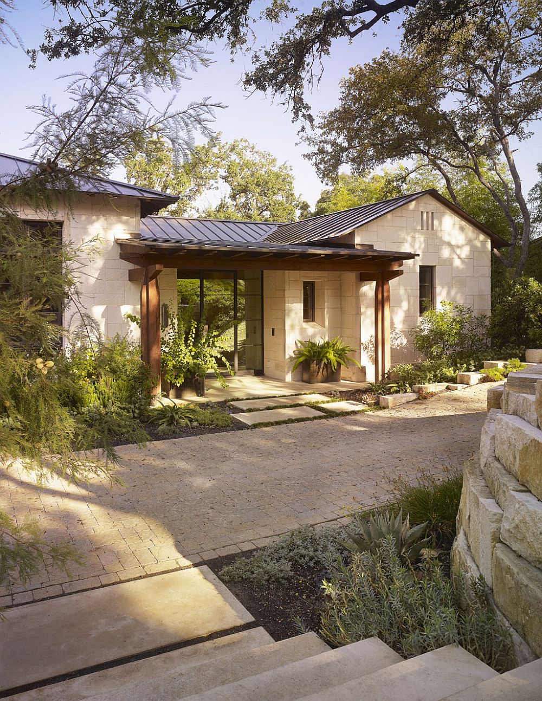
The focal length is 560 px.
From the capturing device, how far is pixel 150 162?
280 cm

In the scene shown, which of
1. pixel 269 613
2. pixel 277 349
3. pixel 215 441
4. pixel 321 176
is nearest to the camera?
pixel 269 613

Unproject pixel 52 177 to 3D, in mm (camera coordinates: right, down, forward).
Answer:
(-1067, -846, 2711)

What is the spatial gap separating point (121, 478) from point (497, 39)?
1044 centimetres

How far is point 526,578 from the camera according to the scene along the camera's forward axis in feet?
7.98

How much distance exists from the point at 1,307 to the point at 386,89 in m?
18.4

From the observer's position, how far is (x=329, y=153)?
69.0 ft

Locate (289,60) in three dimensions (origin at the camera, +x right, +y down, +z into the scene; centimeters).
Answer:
(28, -443, 852)

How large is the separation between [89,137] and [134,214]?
28.3 ft

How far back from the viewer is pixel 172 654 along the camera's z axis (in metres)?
3.04

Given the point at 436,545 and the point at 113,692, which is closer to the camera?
the point at 113,692

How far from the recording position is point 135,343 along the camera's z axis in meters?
10.9

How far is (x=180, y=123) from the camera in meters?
2.71

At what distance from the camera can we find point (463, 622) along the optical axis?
2.75m

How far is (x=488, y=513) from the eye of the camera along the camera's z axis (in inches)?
114

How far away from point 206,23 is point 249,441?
5572 millimetres

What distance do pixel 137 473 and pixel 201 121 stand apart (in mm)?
4951

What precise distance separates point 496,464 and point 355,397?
8306mm

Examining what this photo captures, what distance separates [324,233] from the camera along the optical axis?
1327 cm

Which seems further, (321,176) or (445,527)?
(321,176)

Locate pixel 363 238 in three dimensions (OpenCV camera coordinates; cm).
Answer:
(219, -265, 1320)

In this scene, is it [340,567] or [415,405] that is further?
[415,405]

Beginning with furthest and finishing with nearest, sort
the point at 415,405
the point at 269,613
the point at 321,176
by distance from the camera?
the point at 321,176 → the point at 415,405 → the point at 269,613
